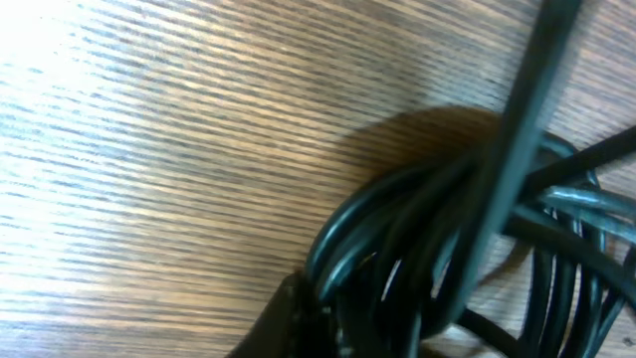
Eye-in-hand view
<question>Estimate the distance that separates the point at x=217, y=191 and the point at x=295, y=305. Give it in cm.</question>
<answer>3.6cm.</answer>
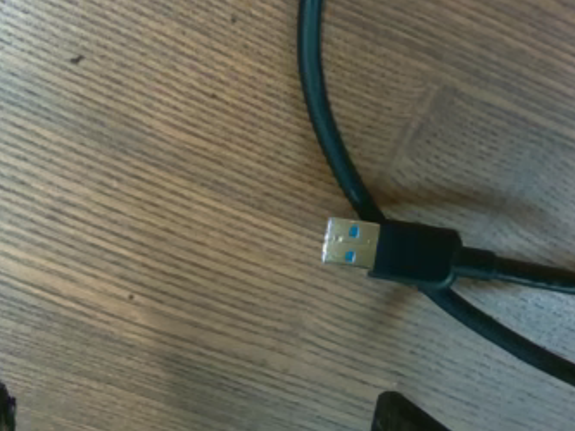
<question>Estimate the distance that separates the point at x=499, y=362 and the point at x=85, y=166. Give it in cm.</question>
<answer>14.0cm.</answer>
